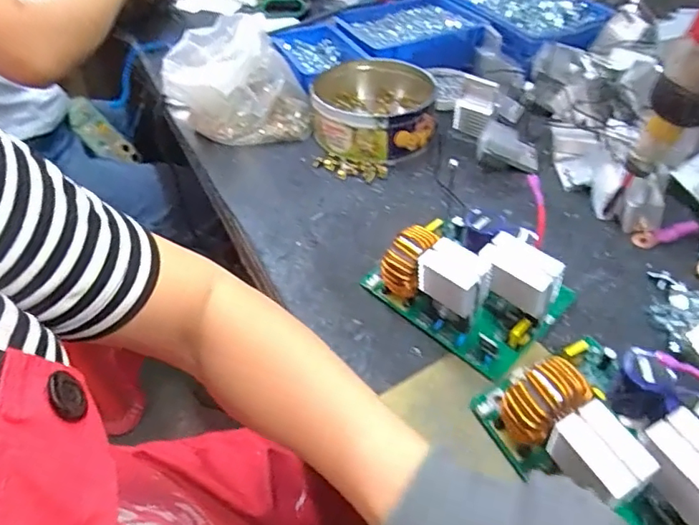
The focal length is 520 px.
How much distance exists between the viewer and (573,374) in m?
0.322

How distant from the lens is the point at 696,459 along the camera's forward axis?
10.45 inches

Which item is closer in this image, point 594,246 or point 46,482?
point 46,482

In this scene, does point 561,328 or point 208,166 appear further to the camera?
point 208,166

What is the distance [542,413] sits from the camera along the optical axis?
31.6 cm

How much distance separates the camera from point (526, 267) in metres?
0.372

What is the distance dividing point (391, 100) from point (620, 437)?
0.550 meters

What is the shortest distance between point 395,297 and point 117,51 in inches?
41.96

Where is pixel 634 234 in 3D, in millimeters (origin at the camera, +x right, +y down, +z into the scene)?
(287, -29, 492)

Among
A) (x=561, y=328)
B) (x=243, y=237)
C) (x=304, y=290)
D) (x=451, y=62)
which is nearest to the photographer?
(x=561, y=328)

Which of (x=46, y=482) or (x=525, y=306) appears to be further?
(x=525, y=306)

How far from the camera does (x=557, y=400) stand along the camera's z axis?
31.2 centimetres

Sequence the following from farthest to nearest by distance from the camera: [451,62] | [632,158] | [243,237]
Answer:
[451,62] > [243,237] > [632,158]

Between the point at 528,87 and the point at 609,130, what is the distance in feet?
0.451

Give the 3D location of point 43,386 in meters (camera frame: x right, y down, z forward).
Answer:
(-0.132, 0.054, 0.243)

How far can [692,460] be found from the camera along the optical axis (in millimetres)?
266

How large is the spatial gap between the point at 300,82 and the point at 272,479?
472 mm

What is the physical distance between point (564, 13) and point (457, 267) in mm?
540

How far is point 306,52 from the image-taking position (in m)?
0.775

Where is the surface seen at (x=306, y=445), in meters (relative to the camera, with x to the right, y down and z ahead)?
(-0.023, 0.105, 0.304)

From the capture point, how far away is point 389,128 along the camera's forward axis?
0.575 m

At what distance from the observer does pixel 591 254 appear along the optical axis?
0.477 metres

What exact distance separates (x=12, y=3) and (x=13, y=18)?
0.057 feet
